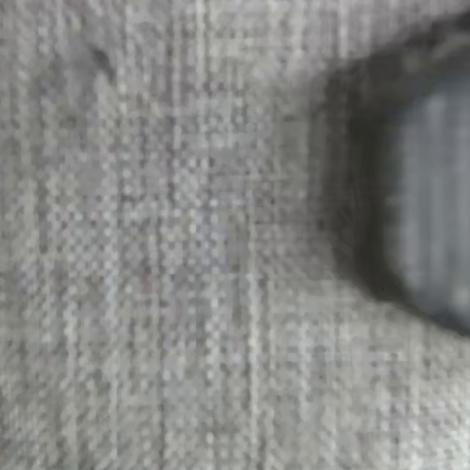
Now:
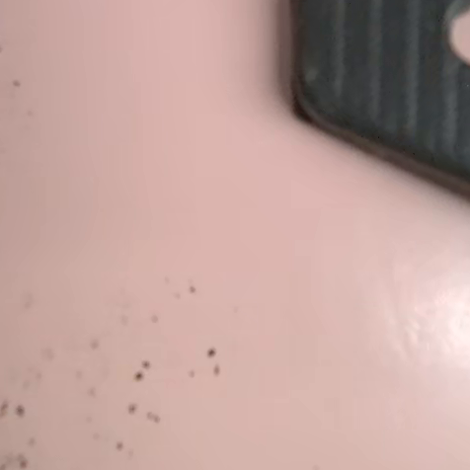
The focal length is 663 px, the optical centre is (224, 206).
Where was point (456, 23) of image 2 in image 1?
moved
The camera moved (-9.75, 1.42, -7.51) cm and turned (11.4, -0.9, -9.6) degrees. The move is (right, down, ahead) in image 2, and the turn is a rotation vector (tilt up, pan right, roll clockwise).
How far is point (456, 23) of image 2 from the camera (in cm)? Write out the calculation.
Same point in image 1: it moved, so can't triangulate
Estimated depth ≈ 6.5 cm
